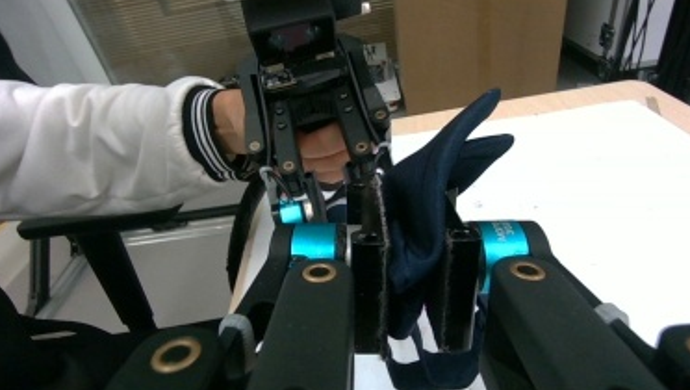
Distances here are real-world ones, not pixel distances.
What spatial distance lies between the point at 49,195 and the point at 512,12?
184.6 cm

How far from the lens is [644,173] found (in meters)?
0.411

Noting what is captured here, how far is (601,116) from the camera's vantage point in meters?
0.517

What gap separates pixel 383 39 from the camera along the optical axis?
2302mm

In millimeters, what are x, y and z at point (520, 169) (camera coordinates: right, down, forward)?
(200, -29, 452)

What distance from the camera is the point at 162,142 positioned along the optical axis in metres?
0.350

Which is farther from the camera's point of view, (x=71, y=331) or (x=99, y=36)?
(x=99, y=36)

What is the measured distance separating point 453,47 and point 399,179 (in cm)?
189.8

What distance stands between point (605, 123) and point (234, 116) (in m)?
0.459

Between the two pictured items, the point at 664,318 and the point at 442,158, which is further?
the point at 664,318

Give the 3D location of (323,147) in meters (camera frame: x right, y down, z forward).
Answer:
(-0.012, -0.028, 0.239)

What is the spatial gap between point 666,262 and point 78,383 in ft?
1.805

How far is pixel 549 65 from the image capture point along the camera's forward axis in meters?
1.850

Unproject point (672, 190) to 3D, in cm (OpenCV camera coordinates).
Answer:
(32.2, -0.5, 38.3)

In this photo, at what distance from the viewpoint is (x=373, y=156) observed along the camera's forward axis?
0.630 ft

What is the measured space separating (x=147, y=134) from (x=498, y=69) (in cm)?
183.3

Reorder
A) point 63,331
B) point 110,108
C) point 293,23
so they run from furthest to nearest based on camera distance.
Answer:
point 63,331 → point 110,108 → point 293,23

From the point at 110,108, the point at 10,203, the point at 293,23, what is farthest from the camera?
the point at 10,203

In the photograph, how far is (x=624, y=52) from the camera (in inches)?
42.56

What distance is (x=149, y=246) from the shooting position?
1.607m

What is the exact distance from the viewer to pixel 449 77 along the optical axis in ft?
6.215

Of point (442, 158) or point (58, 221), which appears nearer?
point (442, 158)

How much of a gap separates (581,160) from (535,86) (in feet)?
5.456
